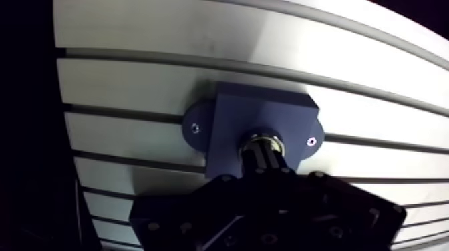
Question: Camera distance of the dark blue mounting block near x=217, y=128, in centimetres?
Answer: 18.1 cm

